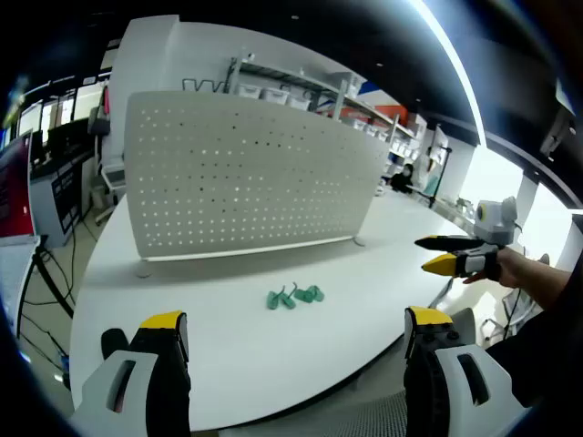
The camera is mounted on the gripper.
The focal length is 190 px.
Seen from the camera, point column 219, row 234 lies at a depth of 43.0 centimeters.
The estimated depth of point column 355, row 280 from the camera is 49.4 centimeters.
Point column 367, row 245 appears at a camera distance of 68.1 centimeters.
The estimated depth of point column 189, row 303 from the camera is 31.6 centimeters.
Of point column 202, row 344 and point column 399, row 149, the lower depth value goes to point column 202, row 344.
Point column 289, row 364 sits 26.1 centimeters from the camera.
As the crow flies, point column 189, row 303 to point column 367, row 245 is 60.5 centimeters.
